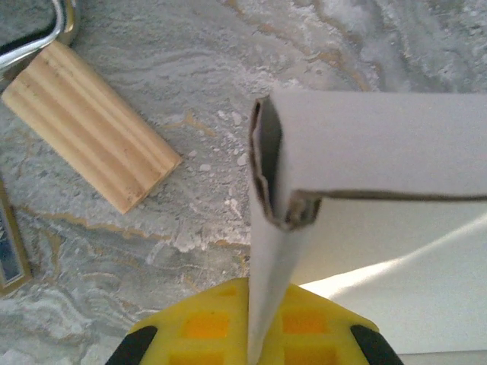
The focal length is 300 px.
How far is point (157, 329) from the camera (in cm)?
6.2
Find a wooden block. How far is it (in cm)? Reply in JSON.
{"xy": [58, 95], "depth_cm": 10.4}
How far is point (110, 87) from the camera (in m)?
0.112
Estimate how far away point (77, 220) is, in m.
0.124
